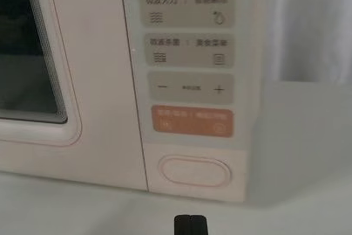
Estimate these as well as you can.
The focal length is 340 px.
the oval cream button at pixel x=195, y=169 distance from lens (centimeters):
26.4
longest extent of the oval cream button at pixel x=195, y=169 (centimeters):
5.8
